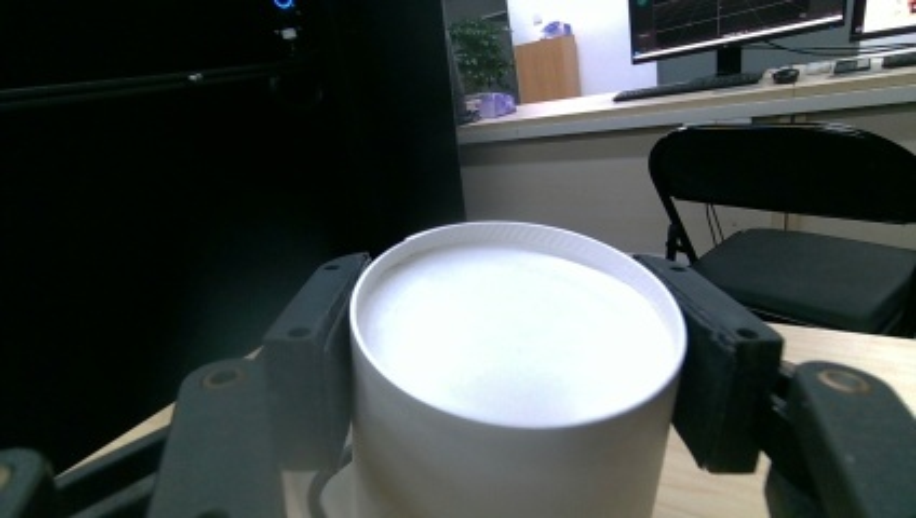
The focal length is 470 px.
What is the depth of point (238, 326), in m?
1.369
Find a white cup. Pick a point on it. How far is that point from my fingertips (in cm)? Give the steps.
Where the fingertips would meet: at (494, 285), depth ≈ 11.2 cm
White cup: at (519, 335), depth ≈ 8.2 cm
Ahead = object depth − fingertip depth = 8.2 − 11.2 = -3.0 cm
Right of the fingertips ≈ 0.2 cm
Down from the fingertips ≈ 0.7 cm
Distance = √(ahead² + right² + down²) = √((-3.0)² + 0.2² + 0.7²) = 3.1 cm
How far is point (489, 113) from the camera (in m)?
1.872
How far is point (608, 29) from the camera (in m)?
3.570
